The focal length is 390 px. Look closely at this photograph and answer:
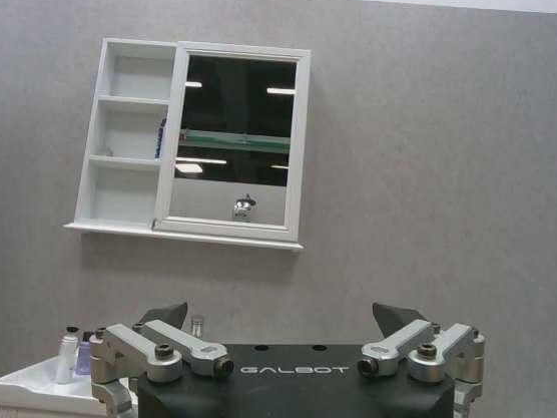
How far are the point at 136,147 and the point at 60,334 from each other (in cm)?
68.4

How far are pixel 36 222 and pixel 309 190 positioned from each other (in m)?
0.966

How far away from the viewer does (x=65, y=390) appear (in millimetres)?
959

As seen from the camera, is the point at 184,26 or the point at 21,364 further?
the point at 184,26

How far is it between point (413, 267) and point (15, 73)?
1.595 meters

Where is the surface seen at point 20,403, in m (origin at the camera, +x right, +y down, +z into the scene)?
(-0.571, 0.431, 0.823)

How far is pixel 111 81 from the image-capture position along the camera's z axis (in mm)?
1404

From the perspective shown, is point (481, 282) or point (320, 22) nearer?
point (481, 282)

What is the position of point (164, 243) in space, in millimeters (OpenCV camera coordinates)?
(-392, 118, 1333)

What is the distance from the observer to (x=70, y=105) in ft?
4.613

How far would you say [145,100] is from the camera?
4.366 ft

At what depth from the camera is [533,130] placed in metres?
1.390

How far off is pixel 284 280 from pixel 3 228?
3.307 feet

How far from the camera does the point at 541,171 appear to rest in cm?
136.8

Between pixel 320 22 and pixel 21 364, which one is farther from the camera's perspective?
pixel 320 22

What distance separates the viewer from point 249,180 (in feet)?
4.279

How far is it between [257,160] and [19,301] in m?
0.954

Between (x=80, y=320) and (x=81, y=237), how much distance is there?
28.5cm

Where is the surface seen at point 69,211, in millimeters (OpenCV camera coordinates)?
(-738, 7, 1348)

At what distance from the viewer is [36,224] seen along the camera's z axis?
4.394 feet

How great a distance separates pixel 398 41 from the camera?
144.0 centimetres
